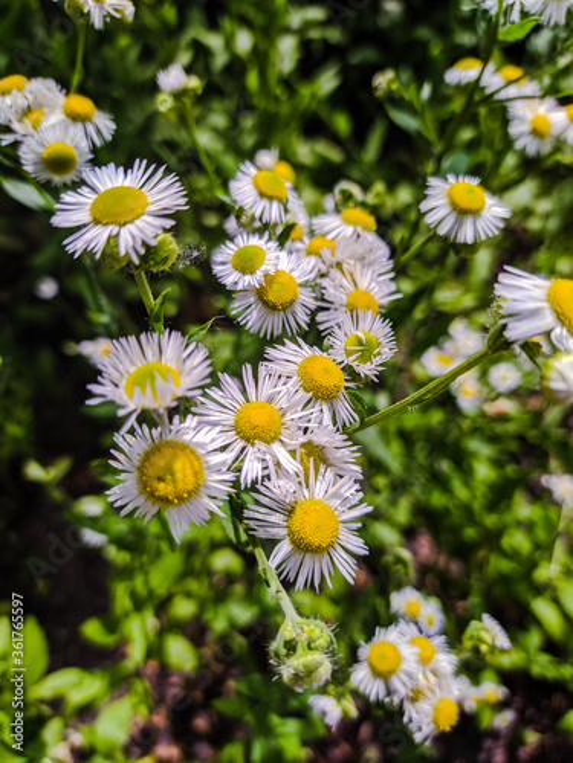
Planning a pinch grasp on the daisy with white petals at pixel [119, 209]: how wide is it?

0.018 m

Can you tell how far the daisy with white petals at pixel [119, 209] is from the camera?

0.106 m

